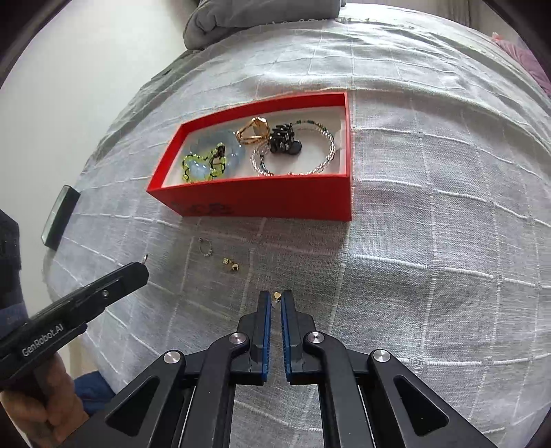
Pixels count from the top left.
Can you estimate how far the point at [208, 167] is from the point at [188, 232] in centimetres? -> ~7.3 centimetres.
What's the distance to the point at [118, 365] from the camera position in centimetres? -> ~18.3 centimetres.
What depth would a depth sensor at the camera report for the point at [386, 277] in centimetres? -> ~13.5 centimetres.
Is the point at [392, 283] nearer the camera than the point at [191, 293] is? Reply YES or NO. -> YES.
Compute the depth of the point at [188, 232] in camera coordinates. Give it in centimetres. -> ~20.7 centimetres.
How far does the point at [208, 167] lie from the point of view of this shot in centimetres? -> ~17.0 centimetres.
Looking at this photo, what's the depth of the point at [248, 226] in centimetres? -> ~18.4 centimetres.
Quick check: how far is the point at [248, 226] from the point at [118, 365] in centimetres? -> ~25.0 centimetres.
